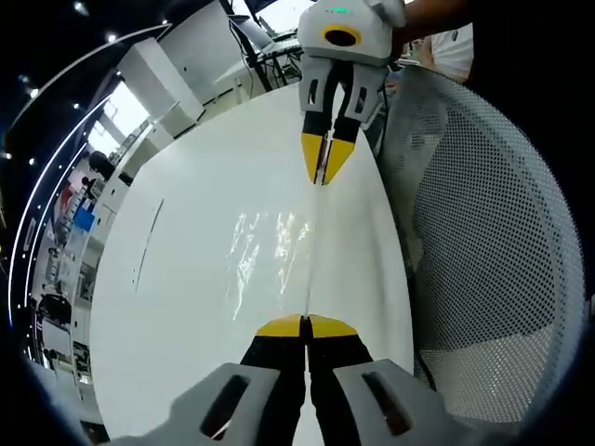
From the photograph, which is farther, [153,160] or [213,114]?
[213,114]

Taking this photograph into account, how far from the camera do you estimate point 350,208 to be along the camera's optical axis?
0.270 meters

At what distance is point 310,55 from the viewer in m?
0.133

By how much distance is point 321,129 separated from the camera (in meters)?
0.171

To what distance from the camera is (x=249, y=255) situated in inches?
11.35

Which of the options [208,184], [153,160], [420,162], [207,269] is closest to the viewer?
[420,162]

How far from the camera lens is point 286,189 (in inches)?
13.03

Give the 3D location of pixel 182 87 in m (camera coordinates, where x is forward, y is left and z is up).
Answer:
(3.046, 2.715, 3.082)

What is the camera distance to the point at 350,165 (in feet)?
1.018

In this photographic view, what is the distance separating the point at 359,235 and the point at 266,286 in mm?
141

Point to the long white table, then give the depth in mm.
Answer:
(186, 307), 280 mm

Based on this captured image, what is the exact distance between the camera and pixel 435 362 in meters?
0.137

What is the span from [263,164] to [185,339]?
1.209ft

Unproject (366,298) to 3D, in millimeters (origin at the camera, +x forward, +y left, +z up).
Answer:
(205, -74, -86)

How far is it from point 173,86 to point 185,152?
4205 mm

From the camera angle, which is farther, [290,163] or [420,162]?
[290,163]

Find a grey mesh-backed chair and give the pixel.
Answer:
[483, 242]

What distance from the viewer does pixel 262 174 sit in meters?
0.374

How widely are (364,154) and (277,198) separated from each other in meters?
0.168

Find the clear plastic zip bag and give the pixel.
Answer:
(274, 251)
